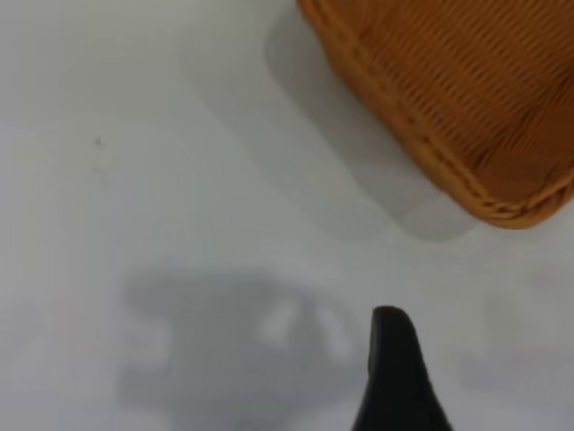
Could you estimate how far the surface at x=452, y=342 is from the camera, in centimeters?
approximately 36.9 cm
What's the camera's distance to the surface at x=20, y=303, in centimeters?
approximately 34.1 cm
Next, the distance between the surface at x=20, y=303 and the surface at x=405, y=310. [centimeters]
approximately 24.5 cm
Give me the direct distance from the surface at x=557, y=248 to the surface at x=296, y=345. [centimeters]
approximately 19.4 cm
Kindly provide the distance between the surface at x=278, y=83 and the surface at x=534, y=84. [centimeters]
approximately 17.7 cm
